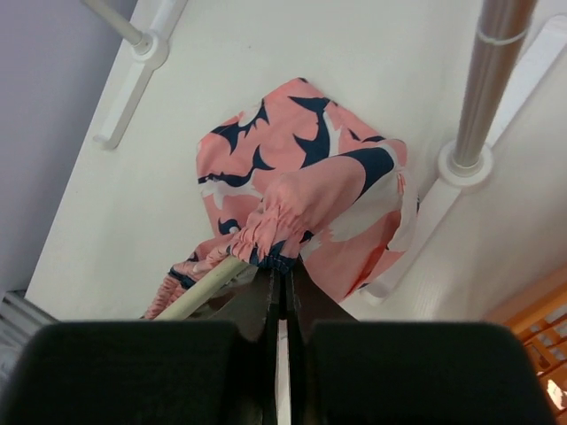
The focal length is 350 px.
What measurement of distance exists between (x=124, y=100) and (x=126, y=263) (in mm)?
267

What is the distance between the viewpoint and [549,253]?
1.168 feet

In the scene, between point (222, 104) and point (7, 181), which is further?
point (7, 181)

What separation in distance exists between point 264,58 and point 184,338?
537 mm

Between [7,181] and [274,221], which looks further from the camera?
[7,181]

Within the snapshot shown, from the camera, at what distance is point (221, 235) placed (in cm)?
44.2

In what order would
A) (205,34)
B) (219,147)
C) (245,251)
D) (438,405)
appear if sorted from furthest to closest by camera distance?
(205,34)
(219,147)
(245,251)
(438,405)

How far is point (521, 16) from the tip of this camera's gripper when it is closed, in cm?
15.1

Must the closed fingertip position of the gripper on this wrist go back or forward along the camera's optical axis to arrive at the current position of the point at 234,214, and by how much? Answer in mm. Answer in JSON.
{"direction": "forward", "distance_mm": 287}

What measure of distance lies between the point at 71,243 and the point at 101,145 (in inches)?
6.90

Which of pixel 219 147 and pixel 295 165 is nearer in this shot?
pixel 295 165

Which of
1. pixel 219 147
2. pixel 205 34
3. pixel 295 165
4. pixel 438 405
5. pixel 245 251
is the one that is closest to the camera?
pixel 438 405

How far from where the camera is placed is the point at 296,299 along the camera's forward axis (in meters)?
0.093

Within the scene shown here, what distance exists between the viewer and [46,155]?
61.3 cm

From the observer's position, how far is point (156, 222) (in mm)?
532

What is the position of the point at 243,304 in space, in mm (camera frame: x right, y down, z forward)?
(-11, 23, 90)

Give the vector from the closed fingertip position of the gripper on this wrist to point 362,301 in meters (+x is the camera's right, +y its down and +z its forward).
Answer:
(0.092, 0.082, 0.263)

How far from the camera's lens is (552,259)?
35.4 centimetres

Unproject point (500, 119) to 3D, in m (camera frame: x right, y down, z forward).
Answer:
(0.232, -0.106, 0.373)

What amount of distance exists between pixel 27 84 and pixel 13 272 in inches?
13.15

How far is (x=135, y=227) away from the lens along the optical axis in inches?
21.42

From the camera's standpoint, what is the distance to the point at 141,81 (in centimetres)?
57.1

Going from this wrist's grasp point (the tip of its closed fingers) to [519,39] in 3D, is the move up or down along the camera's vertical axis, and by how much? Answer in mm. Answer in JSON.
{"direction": "up", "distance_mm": 105}

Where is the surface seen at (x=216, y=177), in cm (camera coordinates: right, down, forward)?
(-10.1, -5.6, 50.0)

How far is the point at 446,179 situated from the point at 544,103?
0.139m

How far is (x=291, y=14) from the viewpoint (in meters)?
0.507

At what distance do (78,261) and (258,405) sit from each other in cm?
61.9
